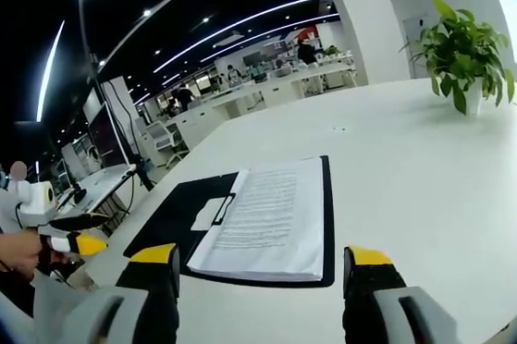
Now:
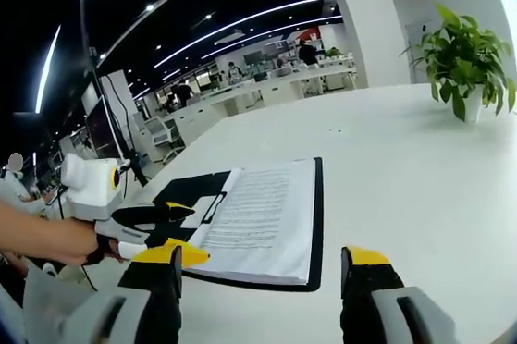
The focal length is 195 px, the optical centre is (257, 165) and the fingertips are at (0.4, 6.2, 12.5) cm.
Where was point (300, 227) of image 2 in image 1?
[311, 225]
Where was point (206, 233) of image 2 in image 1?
[218, 234]
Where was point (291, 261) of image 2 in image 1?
[305, 258]
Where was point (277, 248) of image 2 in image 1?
[291, 246]
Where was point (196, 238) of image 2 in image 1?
[208, 239]
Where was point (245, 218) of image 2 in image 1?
[256, 218]
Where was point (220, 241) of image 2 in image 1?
[232, 242]
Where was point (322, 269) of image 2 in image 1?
[335, 265]
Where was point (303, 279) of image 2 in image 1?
[318, 275]
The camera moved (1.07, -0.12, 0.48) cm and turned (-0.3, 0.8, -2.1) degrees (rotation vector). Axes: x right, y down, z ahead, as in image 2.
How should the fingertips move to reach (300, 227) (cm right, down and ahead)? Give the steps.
Match in image 1: (311, 225)
Lens distortion: small
Corrected for the turn = (311, 225) rotated by (0.3, -0.8, 2.1) degrees = (306, 226)
Disparity in x = 306 - 300 = 6 px, too small to triangulate
Depth: about 27.3 cm
Right of the camera: about 6.3 cm
Down from the camera: about 9.3 cm
Offset = (right, down, depth) - fingertips = (6.3, 9.3, 27.3) - (0.4, 6.2, 12.5) = (5.9, 3.1, 14.8) cm
Between the fingers? no
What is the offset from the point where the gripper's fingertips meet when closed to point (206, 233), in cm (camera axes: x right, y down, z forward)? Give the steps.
Match in image 1: (218, 234)
Lens distortion: small
Corrected for the turn = (218, 234) rotated by (0.3, -0.8, 2.1) degrees = (213, 232)
Disparity in x = 213 - 206 = 7 px, too small to triangulate
Depth: about 32.8 cm
Right of the camera: about -9.1 cm
Down from the camera: about 12.3 cm
Offset = (right, down, depth) - fingertips = (-9.1, 12.3, 32.8) - (0.4, 6.2, 12.5) = (-9.5, 6.1, 20.3) cm
Between the fingers? no
